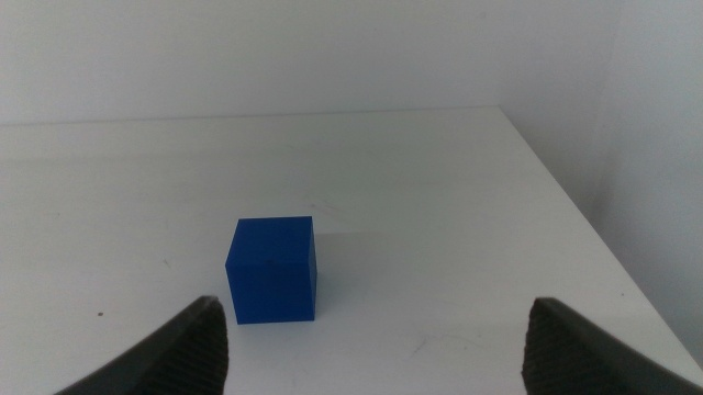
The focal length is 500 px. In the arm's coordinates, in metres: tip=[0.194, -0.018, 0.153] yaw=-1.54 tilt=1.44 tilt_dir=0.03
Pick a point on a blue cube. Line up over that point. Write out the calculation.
Blue cube: pixel (271, 267)
Going straight down, the gripper lands: below the image
Offset right in the image: about -0.056 m
Offset up in the image: about 0.154 m
Image right, in the arm's axes = (cos(yaw), sin(yaw)) = (cos(-1.54), sin(-1.54)) = (0.031, -1.000)
Image up, in the arm's axes = (-sin(yaw), cos(yaw)) = (1.000, 0.031)
Move = offset right * image right + offset up * image up = -0.056 * (0.031, -1.000) + 0.154 * (1.000, 0.031) = (0.152, 0.061) m
Target = tip + move = (0.194, -0.018) + (0.152, 0.061) = (0.346, 0.043) m
Distance to move = sqrt(0.152^2 + 0.061^2) = 0.164 m
Lined up before moving (within 0.02 m)? 0.164 >= 0.02, so no
